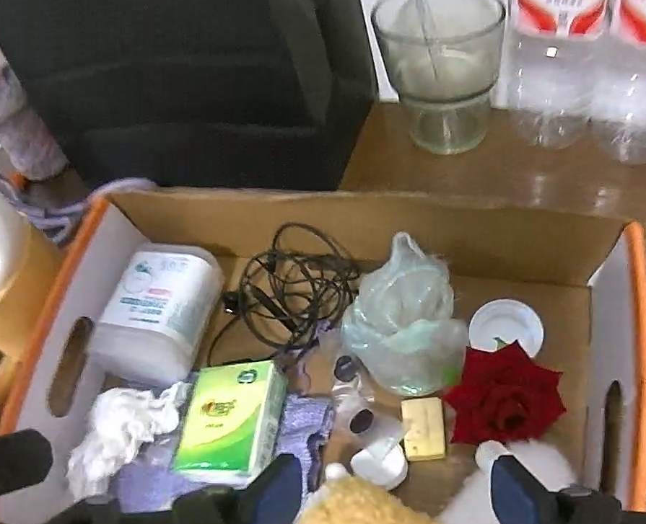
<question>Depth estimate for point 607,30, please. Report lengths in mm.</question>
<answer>274 millimetres</answer>
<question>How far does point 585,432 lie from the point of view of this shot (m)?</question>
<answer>0.257 metres</answer>
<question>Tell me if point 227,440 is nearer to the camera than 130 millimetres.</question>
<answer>no</answer>
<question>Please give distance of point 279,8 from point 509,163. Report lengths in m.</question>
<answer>0.202 metres</answer>
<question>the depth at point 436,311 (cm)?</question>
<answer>26.3 centimetres</answer>
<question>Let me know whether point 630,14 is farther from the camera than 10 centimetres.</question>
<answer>yes</answer>
